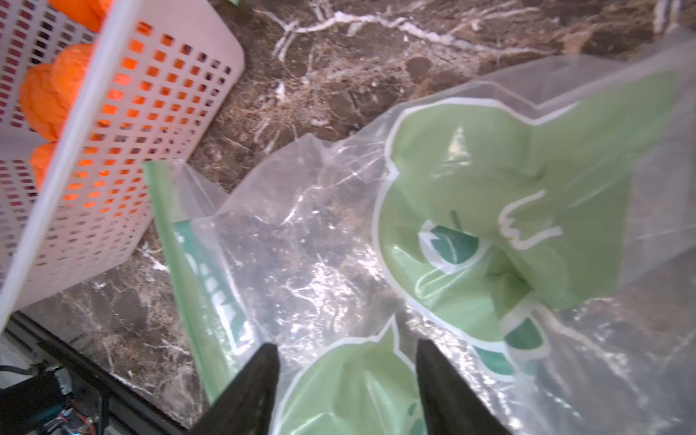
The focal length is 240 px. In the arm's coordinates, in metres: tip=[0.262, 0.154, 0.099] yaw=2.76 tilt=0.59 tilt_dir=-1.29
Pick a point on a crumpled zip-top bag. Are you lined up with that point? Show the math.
Crumpled zip-top bag: at (301, 245)
Where the gripper would land: (394, 289)
Gap right in the image: about -0.079 m
Gap up in the image: about 0.027 m
Image right, in the arm's axes = (cos(yaw), sin(yaw)) = (cos(2.76), sin(2.76)) = (-0.928, 0.372)
Image up, in the arm's axes = (-sin(yaw), cos(yaw)) = (-0.372, -0.928)
Move = gap right * image right + gap up * image up = -0.079 * (-0.928, 0.372) + 0.027 * (-0.372, -0.928) = (0.063, -0.054) m
New position = tip + move = (0.262, 0.154) + (0.063, -0.054) = (0.325, 0.100) m
Length of the move = sqrt(0.063^2 + (-0.054)^2) = 0.083 m
Lined up (within 0.02 m)? 0.083 >= 0.02, so no
